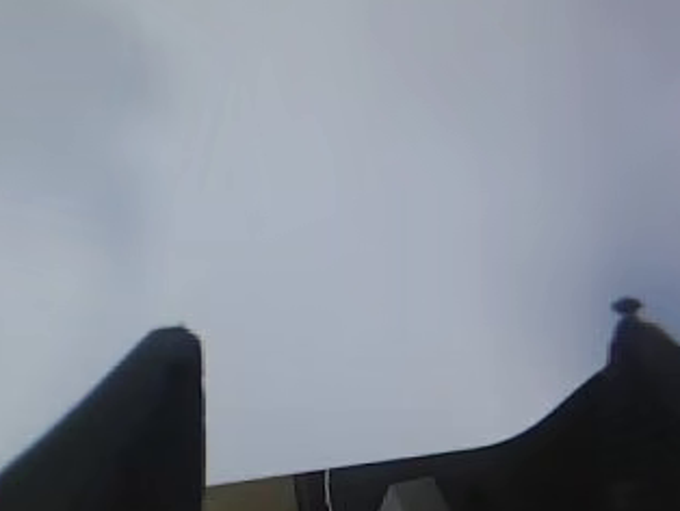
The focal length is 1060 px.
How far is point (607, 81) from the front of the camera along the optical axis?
366 millimetres

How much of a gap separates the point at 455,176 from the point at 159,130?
0.10 m

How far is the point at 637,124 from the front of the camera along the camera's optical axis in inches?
14.47

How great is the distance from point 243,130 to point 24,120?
0.234ft

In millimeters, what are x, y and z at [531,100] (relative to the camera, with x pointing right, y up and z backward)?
(67, 53, -364)

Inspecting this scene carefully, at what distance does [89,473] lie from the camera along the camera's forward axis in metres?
0.09

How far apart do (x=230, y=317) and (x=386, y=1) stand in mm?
120

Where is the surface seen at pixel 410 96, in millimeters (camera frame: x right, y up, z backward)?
(24, 54, -362)

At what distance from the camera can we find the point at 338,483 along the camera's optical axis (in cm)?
111.8

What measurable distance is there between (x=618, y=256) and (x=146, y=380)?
0.29 m

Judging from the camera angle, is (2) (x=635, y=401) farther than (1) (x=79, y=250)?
No

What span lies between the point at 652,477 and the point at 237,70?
275 mm

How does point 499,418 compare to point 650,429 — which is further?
point 499,418

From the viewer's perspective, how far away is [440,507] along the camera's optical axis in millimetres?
969

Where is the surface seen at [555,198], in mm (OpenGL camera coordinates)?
(75, 20, -368)

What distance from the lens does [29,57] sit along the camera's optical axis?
0.35 meters

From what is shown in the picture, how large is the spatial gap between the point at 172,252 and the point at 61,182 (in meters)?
0.04

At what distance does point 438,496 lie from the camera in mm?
995

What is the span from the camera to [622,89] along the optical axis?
0.37m

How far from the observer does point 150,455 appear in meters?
0.10

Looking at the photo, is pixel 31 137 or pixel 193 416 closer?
pixel 193 416
